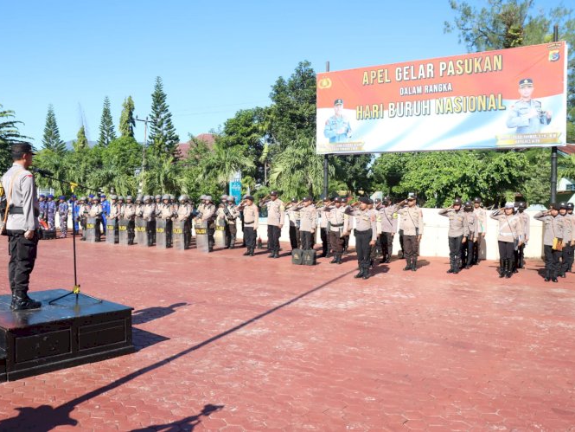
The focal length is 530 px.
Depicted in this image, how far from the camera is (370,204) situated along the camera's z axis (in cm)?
1180

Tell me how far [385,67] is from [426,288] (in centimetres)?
893

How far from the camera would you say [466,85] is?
15.9 metres

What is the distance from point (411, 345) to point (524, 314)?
2857 millimetres

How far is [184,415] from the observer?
4501 mm

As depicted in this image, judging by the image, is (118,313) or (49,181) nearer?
(118,313)

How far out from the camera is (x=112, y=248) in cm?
1764

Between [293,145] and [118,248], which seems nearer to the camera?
[118,248]

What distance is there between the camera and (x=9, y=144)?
27.7 m

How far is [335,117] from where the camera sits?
1813 centimetres

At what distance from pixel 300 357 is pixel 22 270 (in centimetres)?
326

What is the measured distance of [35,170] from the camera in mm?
6770

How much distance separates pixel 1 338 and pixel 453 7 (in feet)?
131

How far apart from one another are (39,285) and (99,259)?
14.0ft

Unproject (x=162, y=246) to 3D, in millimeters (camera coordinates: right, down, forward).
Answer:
(-4218, 1018, 17736)

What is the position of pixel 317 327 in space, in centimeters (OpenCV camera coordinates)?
(42, 156, 743)

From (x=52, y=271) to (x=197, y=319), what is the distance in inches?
250

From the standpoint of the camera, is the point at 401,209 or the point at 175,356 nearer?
the point at 175,356

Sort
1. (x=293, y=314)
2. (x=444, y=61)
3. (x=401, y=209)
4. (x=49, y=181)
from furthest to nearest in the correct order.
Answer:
(x=49, y=181), (x=444, y=61), (x=401, y=209), (x=293, y=314)

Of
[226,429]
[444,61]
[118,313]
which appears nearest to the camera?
[226,429]

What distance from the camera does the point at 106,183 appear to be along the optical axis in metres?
28.6

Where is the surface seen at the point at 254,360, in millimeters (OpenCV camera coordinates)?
(-371, 1629, 5977)

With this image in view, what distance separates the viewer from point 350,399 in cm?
494
